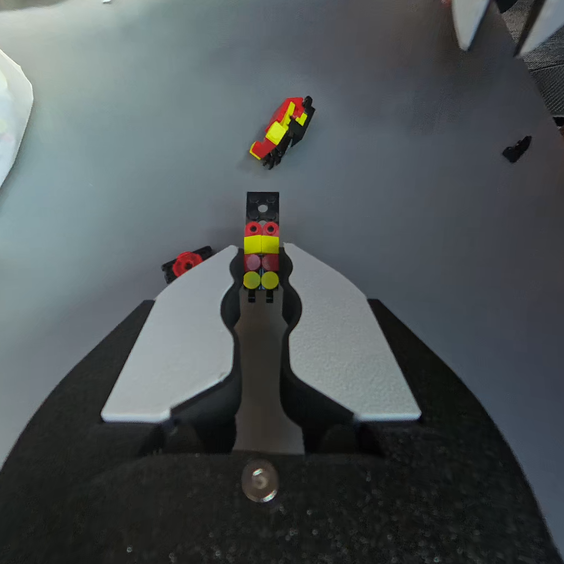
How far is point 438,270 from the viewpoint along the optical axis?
173 millimetres

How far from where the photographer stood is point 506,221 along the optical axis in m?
0.184

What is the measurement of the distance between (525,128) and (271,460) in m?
0.256

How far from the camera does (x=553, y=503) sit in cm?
14.2

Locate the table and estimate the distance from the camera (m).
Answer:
(392, 240), 0.178 m

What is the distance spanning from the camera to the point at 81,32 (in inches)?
8.77

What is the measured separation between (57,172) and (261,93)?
145 mm

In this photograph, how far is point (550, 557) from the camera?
49 mm

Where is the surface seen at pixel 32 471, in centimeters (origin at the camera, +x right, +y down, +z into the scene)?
(-4.5, 3.4, 5.3)

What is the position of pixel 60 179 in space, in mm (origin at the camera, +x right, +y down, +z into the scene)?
(-141, -65, 182)

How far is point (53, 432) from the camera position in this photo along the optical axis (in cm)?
5.9

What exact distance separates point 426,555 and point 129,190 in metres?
0.202

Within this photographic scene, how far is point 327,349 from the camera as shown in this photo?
80mm

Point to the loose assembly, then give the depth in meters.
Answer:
(280, 131), 0.166 meters

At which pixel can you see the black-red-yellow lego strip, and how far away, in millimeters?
(262, 252), 135 millimeters

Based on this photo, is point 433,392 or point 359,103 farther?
point 359,103

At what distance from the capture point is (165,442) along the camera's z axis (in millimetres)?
64

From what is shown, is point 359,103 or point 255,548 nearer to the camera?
point 255,548

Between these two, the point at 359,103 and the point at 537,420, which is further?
the point at 359,103

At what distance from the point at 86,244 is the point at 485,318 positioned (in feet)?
0.730
